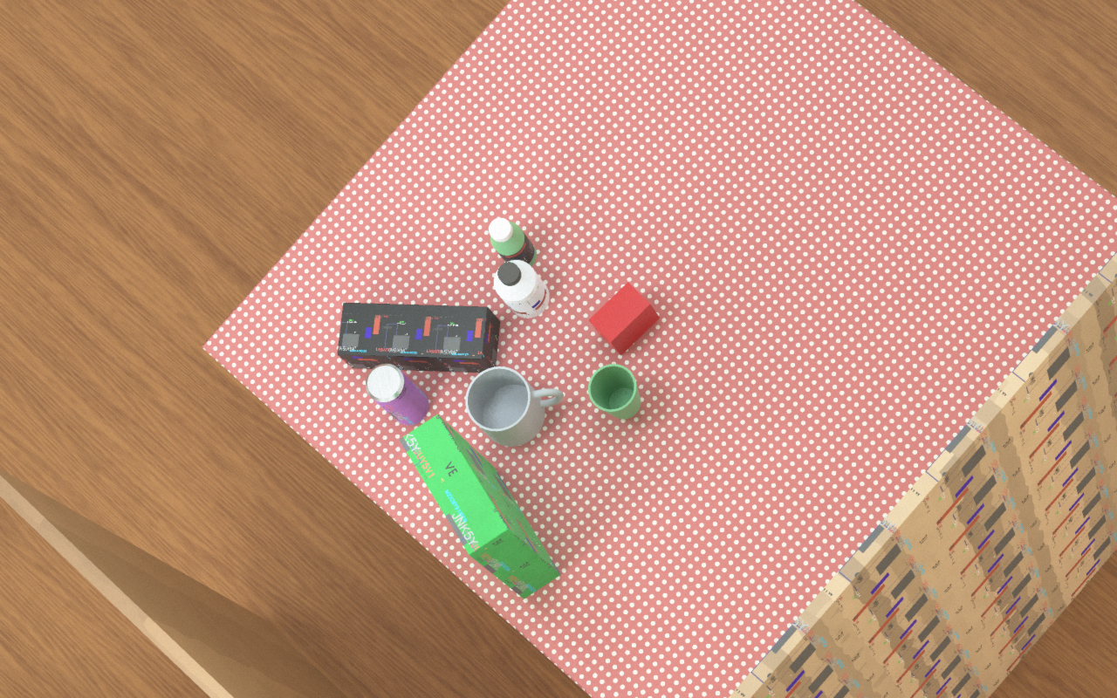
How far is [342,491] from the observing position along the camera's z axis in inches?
195.21

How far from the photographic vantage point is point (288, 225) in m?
5.11

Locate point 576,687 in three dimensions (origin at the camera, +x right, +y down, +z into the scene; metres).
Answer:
(0.029, 0.555, 4.775)

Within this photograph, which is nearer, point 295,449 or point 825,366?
point 825,366

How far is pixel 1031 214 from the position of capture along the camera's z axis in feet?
12.67

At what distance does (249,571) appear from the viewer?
495.7 cm

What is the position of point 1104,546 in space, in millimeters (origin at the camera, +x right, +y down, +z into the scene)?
(850, 308, 4540)

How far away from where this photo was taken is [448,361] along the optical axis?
12.900 ft

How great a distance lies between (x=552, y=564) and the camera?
12.638 ft

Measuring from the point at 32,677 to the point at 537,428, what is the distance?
145.3cm

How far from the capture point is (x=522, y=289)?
3895 mm

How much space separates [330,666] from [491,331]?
1.12 m

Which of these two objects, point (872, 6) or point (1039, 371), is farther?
point (872, 6)

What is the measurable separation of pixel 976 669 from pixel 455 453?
1.12 meters

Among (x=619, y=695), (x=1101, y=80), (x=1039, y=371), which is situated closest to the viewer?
(x=1039, y=371)

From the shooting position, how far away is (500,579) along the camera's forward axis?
3752 millimetres

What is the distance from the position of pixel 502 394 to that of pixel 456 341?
0.10 metres
